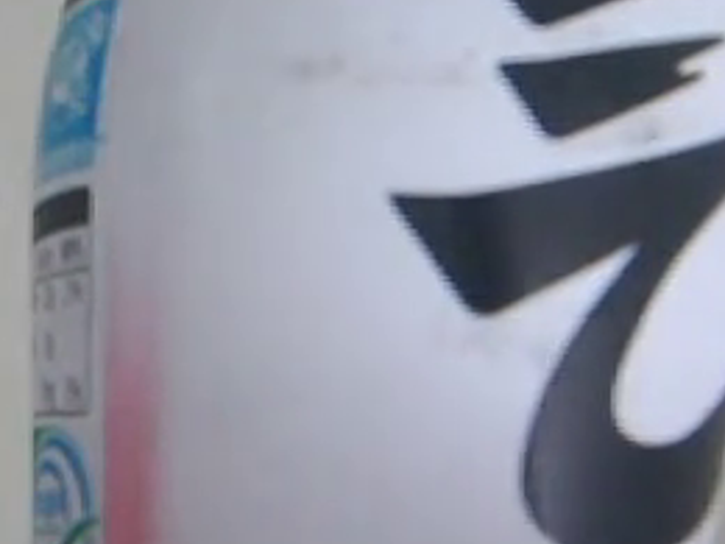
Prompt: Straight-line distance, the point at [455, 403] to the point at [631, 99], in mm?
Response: My estimate is 22 mm.

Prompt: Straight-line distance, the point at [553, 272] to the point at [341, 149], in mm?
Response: My estimate is 15 mm.

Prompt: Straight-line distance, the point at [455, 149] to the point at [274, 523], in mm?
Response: My estimate is 25 mm.

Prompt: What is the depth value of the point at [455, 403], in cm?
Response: Approximately 8.1 cm.

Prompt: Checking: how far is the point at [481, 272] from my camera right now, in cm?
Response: That's 8.2 cm.

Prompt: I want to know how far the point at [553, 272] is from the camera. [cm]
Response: Estimated at 8.3 cm.

